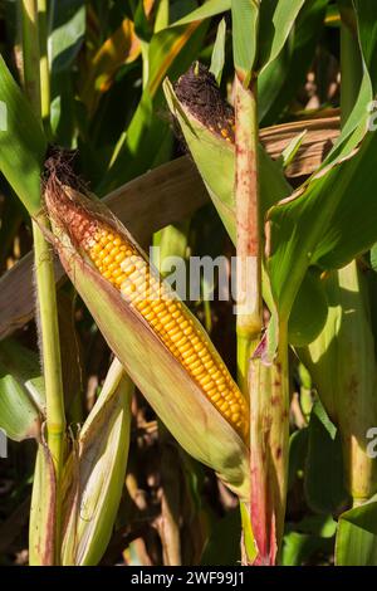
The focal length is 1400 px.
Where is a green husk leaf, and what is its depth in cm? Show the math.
Pixel: (158, 370)
Edge pixels: (50, 211), (246, 498)
Apparent size = sqrt((246 - 50)^2 + (498 - 211)^2) = 348 px
True size: about 22.1 cm
Depth = focal length * true size / apparent size = 1400 * 22.1 / 348 = 88.9 cm
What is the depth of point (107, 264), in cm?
90.1
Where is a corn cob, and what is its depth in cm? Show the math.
Pixel: (153, 306)
Edge pixels: (60, 193), (246, 434)
Apparent size = sqrt((246 - 60)^2 + (434 - 193)^2) = 304 px
True size: about 19.5 cm
Depth = focal length * true size / apparent size = 1400 * 19.5 / 304 = 89.8 cm
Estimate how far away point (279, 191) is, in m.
0.916
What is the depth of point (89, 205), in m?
0.928
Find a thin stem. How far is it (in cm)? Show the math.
Pixel: (248, 229)
Edge pixels: (238, 78), (245, 387)
Apparent size = sqrt((245 - 238)^2 + (387 - 78)^2) = 309 px
True size: about 18.8 cm
Depth = focal length * true size / apparent size = 1400 * 18.8 / 309 = 85.2 cm
